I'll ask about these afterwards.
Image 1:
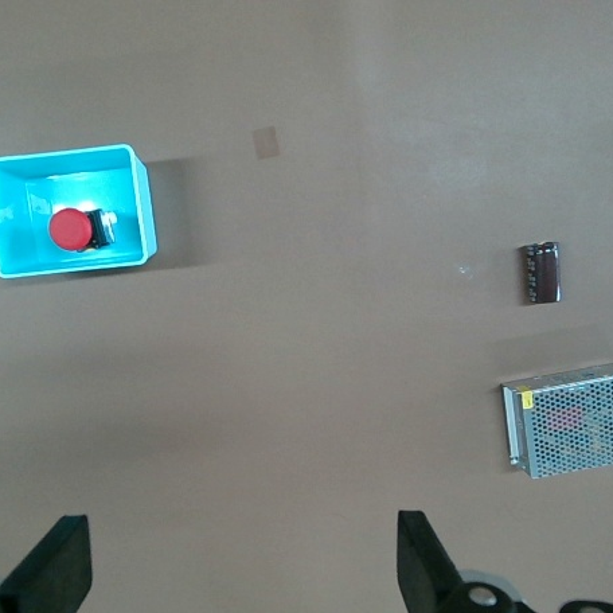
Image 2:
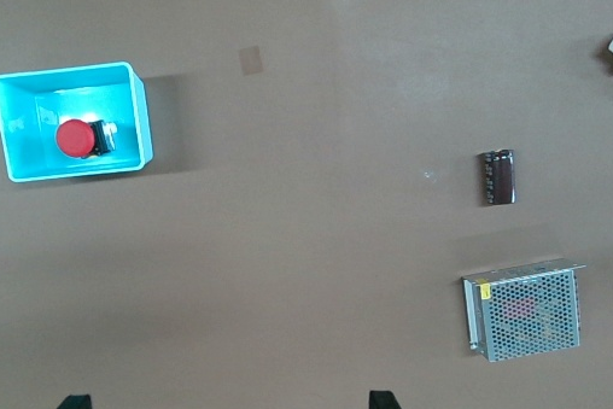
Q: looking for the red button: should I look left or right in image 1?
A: left
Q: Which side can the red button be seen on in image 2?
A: left
